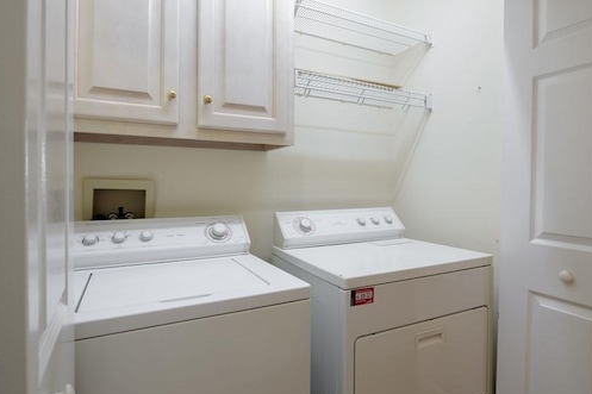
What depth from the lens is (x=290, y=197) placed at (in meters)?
2.03

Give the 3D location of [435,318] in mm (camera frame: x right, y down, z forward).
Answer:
(599, 517, 1367)

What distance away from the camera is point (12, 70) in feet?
1.11

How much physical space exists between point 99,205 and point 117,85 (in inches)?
25.4

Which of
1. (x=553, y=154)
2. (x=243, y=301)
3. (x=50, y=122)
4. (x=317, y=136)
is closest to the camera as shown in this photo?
(x=50, y=122)

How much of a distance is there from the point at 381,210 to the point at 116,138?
155 centimetres

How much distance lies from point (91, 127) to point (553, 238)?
5.99 ft

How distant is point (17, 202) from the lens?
35 centimetres

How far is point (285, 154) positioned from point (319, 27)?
33.5 inches

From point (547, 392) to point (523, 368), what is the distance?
0.11m

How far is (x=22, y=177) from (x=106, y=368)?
2.38 ft

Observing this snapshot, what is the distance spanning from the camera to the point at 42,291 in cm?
46

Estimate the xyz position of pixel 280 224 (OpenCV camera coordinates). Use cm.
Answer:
(-8, 15, 178)

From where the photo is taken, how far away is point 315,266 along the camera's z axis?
1.38m

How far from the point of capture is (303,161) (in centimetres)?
206

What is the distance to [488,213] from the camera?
5.65 ft

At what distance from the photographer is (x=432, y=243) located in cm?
203

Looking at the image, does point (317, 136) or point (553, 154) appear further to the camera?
point (317, 136)

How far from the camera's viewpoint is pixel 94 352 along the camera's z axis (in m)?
0.86

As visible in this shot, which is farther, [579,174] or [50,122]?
[579,174]

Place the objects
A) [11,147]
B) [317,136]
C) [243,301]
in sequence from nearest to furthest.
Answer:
[11,147] → [243,301] → [317,136]

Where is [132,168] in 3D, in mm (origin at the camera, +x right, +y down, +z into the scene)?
(-808, -146, 1637)

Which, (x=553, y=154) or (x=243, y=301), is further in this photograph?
(x=553, y=154)
